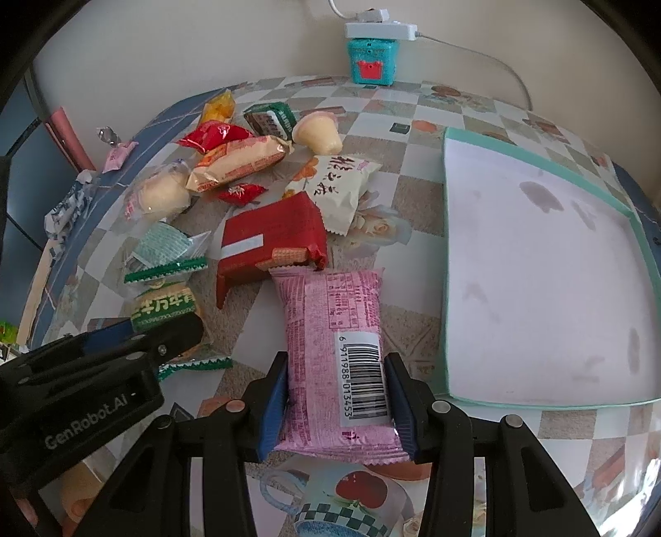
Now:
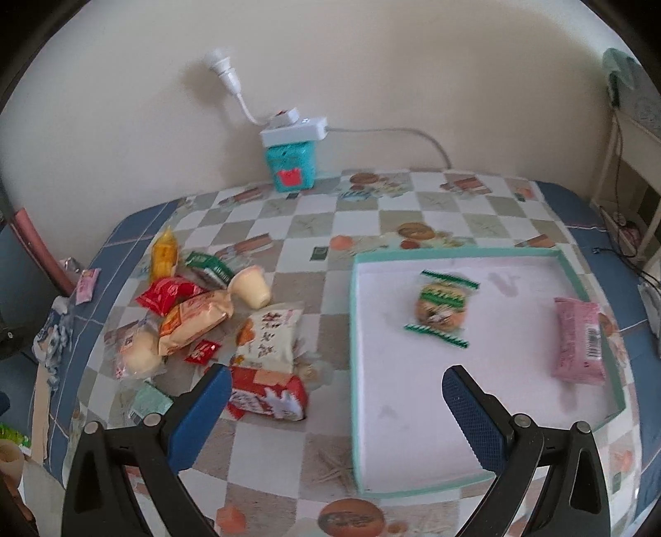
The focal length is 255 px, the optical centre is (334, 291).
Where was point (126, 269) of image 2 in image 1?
[166, 137]
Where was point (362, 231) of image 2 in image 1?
[447, 124]
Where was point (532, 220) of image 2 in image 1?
[606, 183]
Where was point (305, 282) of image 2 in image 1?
[382, 146]
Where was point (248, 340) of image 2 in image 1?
[306, 176]
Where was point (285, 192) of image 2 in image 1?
[361, 84]
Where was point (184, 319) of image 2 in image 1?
[232, 149]
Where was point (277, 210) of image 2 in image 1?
[352, 93]
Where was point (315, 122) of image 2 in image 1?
[407, 24]
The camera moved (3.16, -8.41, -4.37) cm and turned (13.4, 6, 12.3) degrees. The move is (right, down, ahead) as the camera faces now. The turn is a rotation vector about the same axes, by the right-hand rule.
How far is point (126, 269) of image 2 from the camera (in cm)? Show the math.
Same point in image 1: (166, 137)
Lens distortion: too large to triangulate
Depth by eye ≈ 38.4 cm
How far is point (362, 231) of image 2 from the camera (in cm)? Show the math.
Same point in image 1: (447, 124)
Lens distortion: too large to triangulate
Depth by eye ≈ 34.3 cm
